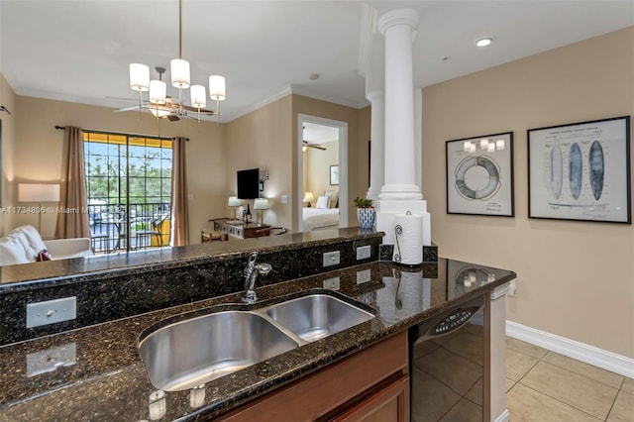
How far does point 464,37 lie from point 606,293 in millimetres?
2433

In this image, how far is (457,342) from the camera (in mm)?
1285

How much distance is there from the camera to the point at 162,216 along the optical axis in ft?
19.4

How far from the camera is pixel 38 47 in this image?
3.13 metres

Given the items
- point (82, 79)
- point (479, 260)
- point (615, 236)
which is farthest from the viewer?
point (82, 79)

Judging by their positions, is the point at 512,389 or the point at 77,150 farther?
the point at 77,150

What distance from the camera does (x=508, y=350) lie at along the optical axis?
266 cm

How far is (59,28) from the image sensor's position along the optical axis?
2768 millimetres

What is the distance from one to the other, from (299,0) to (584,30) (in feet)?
7.59

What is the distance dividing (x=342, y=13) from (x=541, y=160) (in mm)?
2233

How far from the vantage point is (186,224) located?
19.3ft

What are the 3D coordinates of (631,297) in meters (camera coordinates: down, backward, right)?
(0.68, -2.29, 2.46)

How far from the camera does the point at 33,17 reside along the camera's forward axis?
2594 mm

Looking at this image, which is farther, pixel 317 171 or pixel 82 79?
pixel 317 171

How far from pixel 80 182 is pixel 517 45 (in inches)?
248

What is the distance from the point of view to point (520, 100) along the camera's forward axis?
2836mm

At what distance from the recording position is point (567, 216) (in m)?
2.57

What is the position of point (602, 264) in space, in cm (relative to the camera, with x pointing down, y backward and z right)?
(45, -242, 236)

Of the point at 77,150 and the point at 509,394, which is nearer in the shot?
the point at 509,394

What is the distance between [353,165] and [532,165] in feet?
8.85

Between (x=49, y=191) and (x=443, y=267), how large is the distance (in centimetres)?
530

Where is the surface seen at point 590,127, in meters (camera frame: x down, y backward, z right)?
(-0.70, -2.44, 2.29)

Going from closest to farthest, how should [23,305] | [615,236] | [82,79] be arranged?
[23,305] < [615,236] < [82,79]
